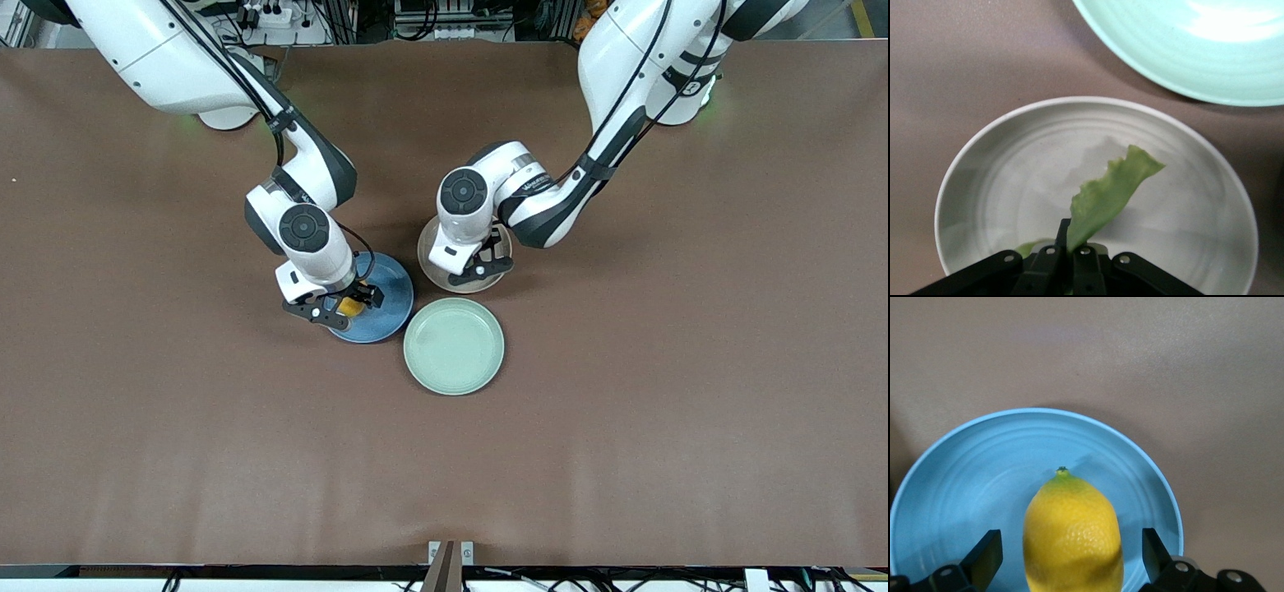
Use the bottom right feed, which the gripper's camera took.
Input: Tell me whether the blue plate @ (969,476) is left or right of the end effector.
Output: Left.
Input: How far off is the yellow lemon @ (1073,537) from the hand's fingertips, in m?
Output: Roughly 0.047 m.
